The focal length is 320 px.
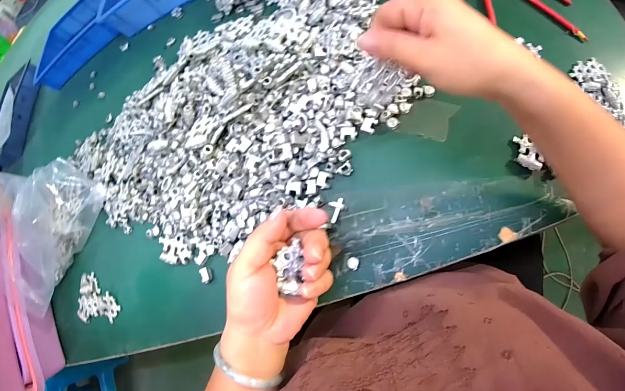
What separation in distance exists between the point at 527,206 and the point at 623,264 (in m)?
0.12

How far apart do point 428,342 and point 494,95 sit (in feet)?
0.55

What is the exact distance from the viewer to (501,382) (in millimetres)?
135

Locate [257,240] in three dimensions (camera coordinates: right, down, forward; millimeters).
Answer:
(-40, 32, 230)

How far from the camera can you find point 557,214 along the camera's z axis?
24.8 centimetres

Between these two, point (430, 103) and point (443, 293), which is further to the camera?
point (430, 103)

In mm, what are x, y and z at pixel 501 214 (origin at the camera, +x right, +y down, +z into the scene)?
(175, 14, 263)

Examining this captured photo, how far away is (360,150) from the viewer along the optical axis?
30.7 centimetres

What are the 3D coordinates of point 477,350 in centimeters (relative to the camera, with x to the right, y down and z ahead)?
(10.0, 9.4, 16.1)

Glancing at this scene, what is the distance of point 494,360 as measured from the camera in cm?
14.9

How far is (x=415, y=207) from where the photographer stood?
0.29m

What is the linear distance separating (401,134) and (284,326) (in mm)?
205

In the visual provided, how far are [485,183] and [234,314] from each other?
24.9 centimetres

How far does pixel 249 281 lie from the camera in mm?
221

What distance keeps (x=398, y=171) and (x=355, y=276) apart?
0.351 ft

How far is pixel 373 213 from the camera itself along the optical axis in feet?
0.97

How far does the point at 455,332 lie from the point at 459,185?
146mm

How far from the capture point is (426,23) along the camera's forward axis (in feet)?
0.55

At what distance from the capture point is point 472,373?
150 mm
